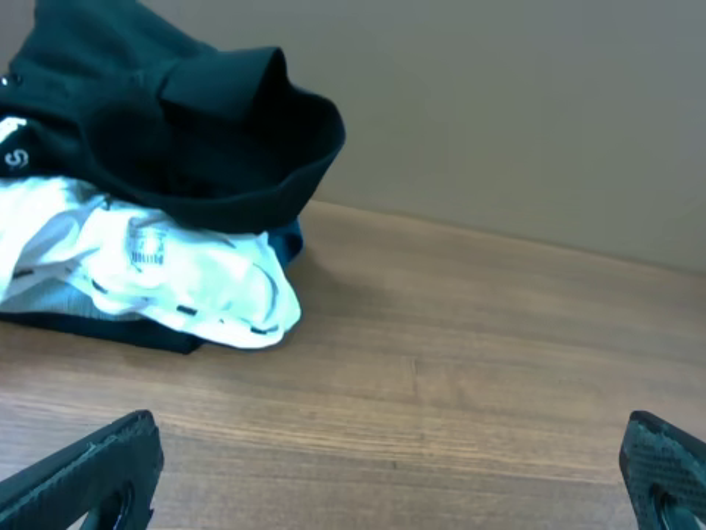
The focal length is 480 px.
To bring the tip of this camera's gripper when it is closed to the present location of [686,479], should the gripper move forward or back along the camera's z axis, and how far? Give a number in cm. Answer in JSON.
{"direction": "back", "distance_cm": 2.4}

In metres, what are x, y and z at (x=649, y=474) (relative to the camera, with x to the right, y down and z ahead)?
(0.053, 0.038, 0.081)

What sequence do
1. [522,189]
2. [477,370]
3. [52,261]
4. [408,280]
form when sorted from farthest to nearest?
[522,189] > [408,280] > [477,370] > [52,261]

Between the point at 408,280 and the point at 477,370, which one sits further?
the point at 408,280

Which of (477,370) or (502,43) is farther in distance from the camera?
(502,43)

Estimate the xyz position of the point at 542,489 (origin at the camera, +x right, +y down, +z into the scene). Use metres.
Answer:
(0.123, 0.146, 0.299)

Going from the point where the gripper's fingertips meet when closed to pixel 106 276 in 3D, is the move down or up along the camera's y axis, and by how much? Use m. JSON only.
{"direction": "up", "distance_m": 0.027}

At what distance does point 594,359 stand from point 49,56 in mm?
492

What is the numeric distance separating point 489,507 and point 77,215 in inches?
11.86

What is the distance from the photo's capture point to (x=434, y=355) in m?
0.396

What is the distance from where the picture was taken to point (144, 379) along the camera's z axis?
323mm

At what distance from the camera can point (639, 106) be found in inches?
21.34

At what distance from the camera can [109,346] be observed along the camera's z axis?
0.341 m

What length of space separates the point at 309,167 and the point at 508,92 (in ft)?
1.063

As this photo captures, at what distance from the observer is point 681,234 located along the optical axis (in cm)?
63.5

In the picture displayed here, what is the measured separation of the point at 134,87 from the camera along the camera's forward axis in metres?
0.295

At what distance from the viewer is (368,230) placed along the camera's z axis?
0.572 m

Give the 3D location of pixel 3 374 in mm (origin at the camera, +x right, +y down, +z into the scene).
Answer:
(-211, 67, 306)

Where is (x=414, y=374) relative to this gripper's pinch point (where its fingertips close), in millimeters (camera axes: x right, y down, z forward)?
(41, 52, 277)

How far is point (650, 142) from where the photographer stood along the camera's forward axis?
56.5cm

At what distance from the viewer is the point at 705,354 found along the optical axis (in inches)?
18.81

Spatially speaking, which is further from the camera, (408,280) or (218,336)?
(408,280)

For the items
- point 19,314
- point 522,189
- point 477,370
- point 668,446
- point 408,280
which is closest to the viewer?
point 668,446

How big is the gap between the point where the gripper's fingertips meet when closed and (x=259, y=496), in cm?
20.2

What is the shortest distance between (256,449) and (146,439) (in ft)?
0.695

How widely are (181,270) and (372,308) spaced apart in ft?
0.586

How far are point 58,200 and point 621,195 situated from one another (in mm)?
618
